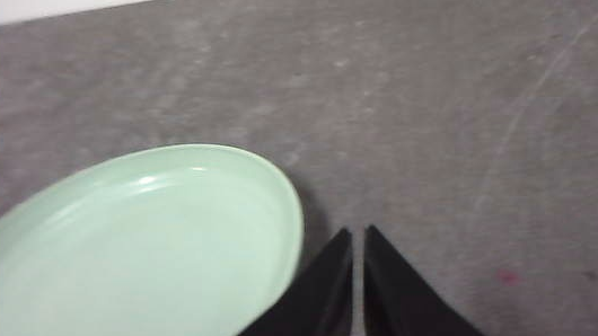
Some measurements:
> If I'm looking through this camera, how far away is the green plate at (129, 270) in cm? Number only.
28.8
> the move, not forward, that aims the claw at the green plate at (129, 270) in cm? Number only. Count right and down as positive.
-12.8, 11.0
